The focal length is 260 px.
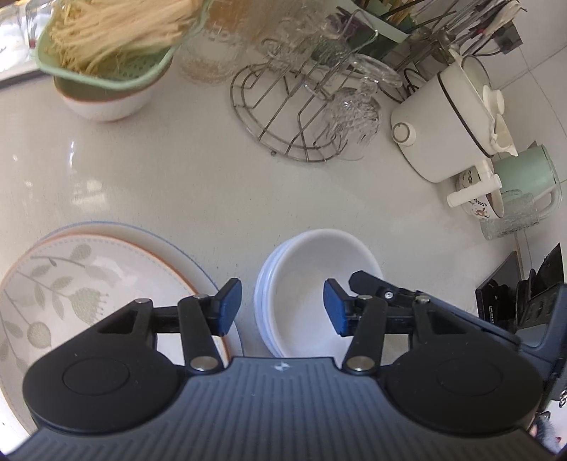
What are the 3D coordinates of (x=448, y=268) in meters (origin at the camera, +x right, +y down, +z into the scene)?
(0.287, 0.078, 0.394)

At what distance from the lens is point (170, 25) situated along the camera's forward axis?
0.417ft

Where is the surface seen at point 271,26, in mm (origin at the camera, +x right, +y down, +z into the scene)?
(-13, -221, 239)

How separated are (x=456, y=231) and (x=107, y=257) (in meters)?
0.544

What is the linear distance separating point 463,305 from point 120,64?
590 millimetres

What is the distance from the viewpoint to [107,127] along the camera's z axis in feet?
0.697

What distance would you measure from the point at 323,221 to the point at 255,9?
0.849ft

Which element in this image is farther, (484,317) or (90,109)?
(484,317)

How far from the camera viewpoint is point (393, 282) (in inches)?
12.53

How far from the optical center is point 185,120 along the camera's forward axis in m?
0.255

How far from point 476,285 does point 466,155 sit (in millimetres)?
279

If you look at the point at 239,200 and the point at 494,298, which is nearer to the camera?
the point at 239,200

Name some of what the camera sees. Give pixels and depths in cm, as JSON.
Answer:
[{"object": "counter", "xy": [177, 184], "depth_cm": 23.3}, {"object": "stacked plates", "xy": [88, 277], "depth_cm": 14.9}]

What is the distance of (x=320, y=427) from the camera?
0.131 feet

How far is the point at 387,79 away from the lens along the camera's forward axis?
228 mm

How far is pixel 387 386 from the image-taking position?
50 millimetres

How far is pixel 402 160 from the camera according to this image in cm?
41.6

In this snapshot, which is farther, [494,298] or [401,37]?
[494,298]
